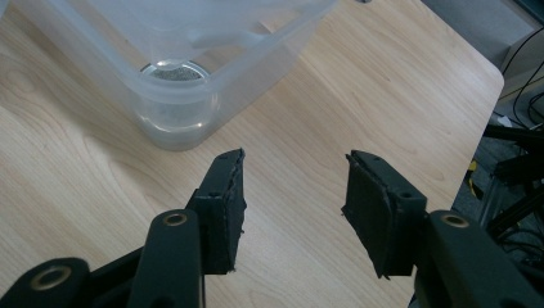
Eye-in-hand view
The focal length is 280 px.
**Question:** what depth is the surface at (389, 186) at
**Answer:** 7.7 centimeters

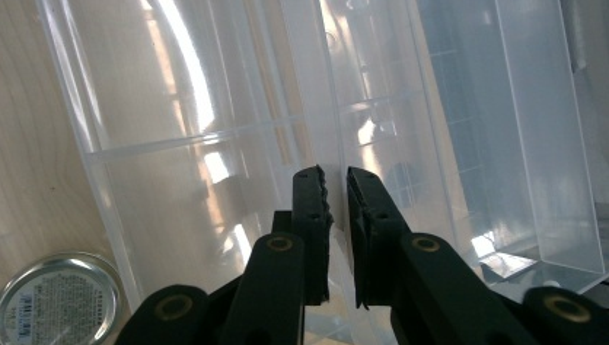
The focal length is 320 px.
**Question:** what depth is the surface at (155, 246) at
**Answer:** 24.5 centimeters

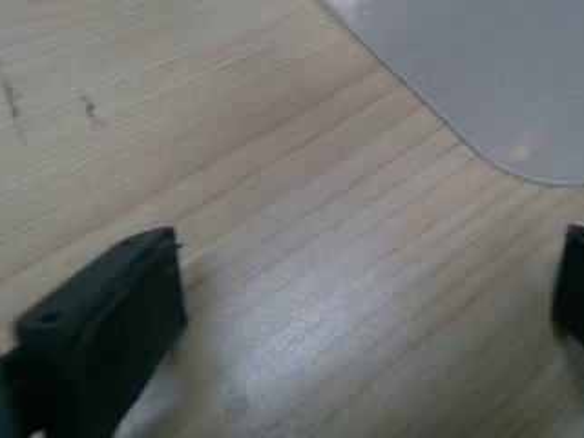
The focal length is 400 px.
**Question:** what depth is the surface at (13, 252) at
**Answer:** 11.1 centimeters

